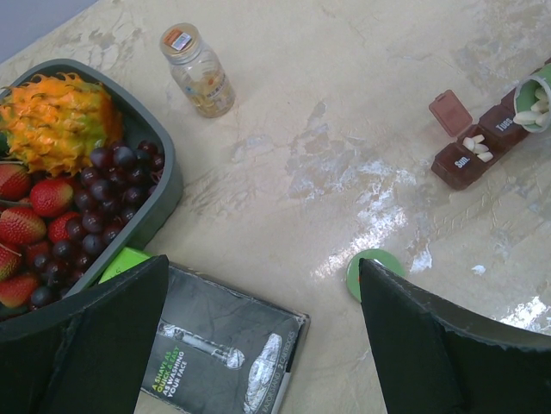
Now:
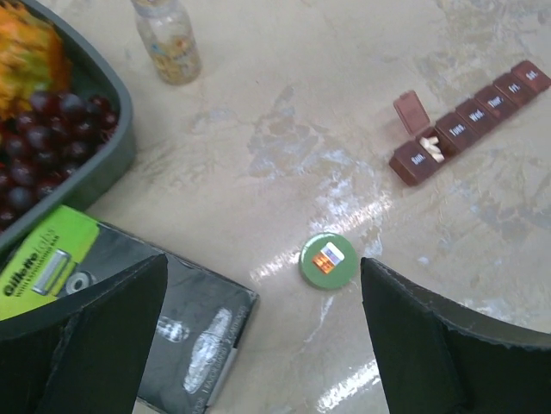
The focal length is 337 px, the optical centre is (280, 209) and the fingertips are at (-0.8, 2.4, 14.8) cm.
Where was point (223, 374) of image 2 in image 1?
[279, 398]
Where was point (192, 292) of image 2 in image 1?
[244, 321]
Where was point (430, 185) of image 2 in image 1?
[479, 187]
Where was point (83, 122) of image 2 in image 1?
[135, 169]
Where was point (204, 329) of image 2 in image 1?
[258, 355]
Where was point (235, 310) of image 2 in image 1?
[284, 335]
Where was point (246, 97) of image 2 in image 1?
[279, 119]
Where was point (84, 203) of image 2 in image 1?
[144, 242]
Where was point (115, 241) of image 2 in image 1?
[172, 276]
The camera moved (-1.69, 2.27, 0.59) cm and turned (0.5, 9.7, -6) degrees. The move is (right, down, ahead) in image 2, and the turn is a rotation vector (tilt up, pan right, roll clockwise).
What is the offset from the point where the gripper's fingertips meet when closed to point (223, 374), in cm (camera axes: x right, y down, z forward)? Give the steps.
Same point in image 1: (279, 398)
Lens distortion: small
Corrected for the turn = (279, 398) rotated by (-0.5, -9.7, 6) degrees = (201, 402)
Parallax in y = 402 - 374 = 28 px
Pixels from centre = 402 - 209 = 193 px
Depth = (focal length * move down - pixels from centre * move ahead) / parallax = (337 * 2.27 - 193 * 0.59) / 28 = (764.99 - 113.87) / 28 = 651.12 / 28 = 23.3 cm
Right of the camera ≈ -4.0 cm
Down from the camera ≈ 11.5 cm
Offset = (right, down, depth) - fingertips = (-4.0, 11.5, 23.3) - (-0.8, 2.4, 14.8) = (-3.2, 9.1, 8.5) cm
Between the fingers? no
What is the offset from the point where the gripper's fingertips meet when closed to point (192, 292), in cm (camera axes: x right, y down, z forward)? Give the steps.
Same point in image 1: (244, 321)
Lens distortion: small
Corrected for the turn = (244, 321) rotated by (-0.5, -9.7, 6) degrees = (172, 321)
Parallax in y = 321 - 292 = 29 px
Pixels from centre = 321 - 209 = 112 px
Depth = (focal length * move down - pixels from centre * move ahead) / parallax = (337 * 2.27 - 112 * 0.59) / 29 = (764.99 - 66.08) / 29 = 698.91 / 29 = 24.1 cm
Right of the camera = (x - centre x) * depth / focal length = (192 - 280) * 24.1 / 337 = -6.3 cm
Down from the camera = (y - centre y) * depth / focal length = (292 - 209) * 24.1 / 337 = 5.9 cm
Offset = (right, down, depth) - fingertips = (-6.3, 5.9, 24.1) - (-0.8, 2.4, 14.8) = (-5.5, 3.5, 9.3) cm
Between the fingers? no
